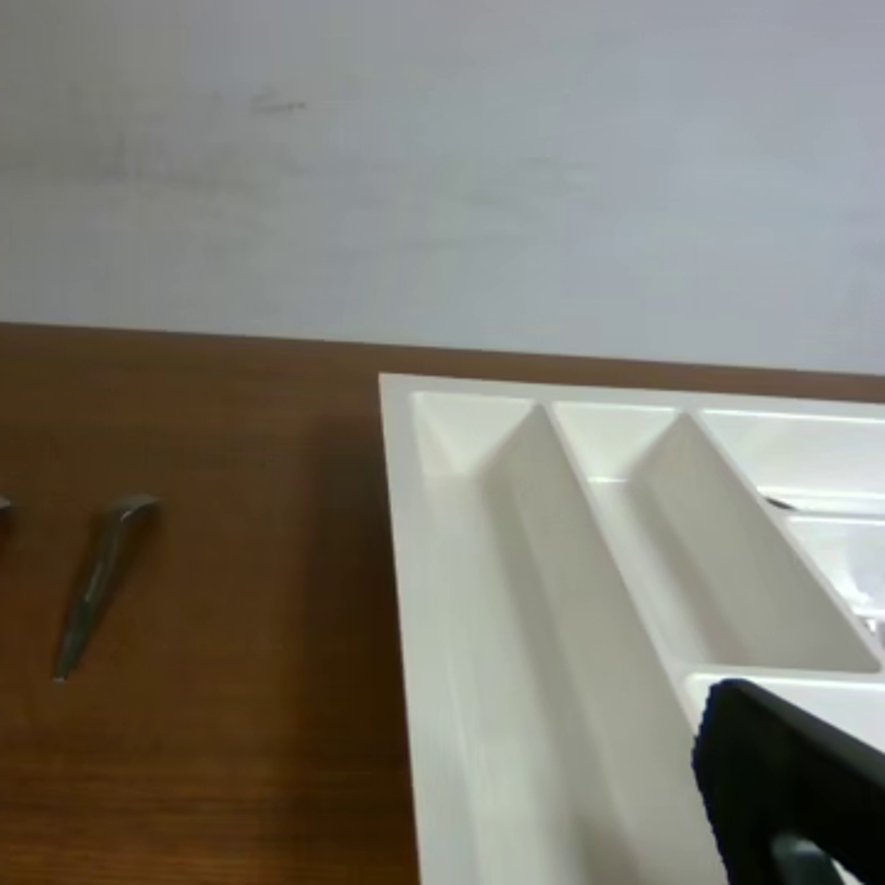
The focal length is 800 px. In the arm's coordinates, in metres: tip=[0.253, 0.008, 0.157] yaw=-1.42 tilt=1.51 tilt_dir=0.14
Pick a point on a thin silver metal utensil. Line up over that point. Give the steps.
Thin silver metal utensil: at (136, 505)
Going straight down, the gripper lands: below the image
Offset right in the image ≈ -0.090 m
Offset up in the image ≈ 0.283 m
Image right, in the arm's axes = (cos(yaw), sin(yaw)) = (cos(-1.42), sin(-1.42)) = (0.150, -0.989)
Image up, in the arm's axes = (-sin(yaw), cos(yaw)) = (0.989, 0.150)
Move = offset right · image right + offset up · image up = -0.090 · (0.150, -0.989) + 0.283 · (0.989, 0.150) = (0.266, 0.131) m
Goal = tip + move = (0.253, 0.008) + (0.266, 0.131) = (0.519, 0.139) m
Distance to move = √(0.266² + 0.131²) = 0.297 m
Already lined up (within 0.02 m)? 0.297 ≥ 0.02, so no
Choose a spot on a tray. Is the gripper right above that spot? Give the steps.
Tray: at (660, 539)
Going straight down, the gripper lands: below the image
Offset right in the image ≈ 0.190 m
Offset up in the image ≈ 0.281 m
Image right, in the arm's axes = (cos(yaw), sin(yaw)) = (cos(-1.42), sin(-1.42)) = (0.150, -0.989)
Image up, in the arm's axes = (-sin(yaw), cos(yaw)) = (0.989, 0.150)
Move = offset right · image right + offset up · image up = 0.190 · (0.150, -0.989) + 0.281 · (0.989, 0.150) = (0.306, -0.146) m
Goal = tip + move = (0.253, 0.008) + (0.306, -0.146) = (0.559, -0.138) m
Distance to move = √(0.306² + (-0.146)²) = 0.339 m
Lined up (within 0.02 m)? 0.339 ≥ 0.02, so no
